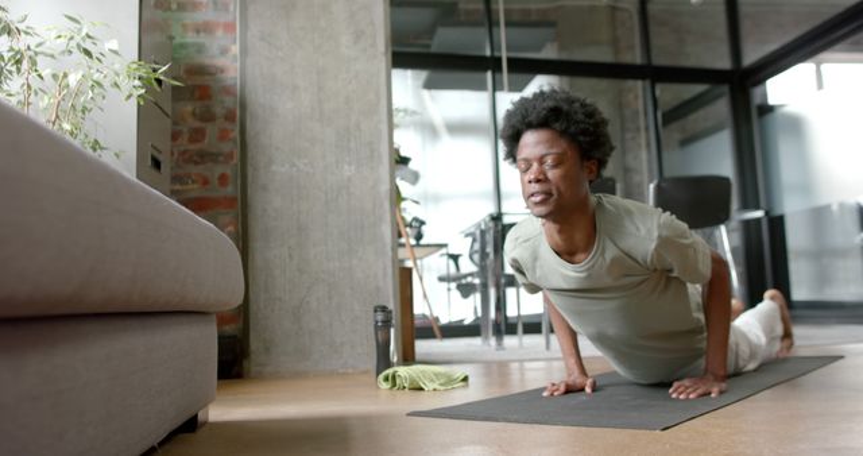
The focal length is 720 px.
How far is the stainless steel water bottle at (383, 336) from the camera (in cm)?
283.8
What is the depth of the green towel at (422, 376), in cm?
248.8
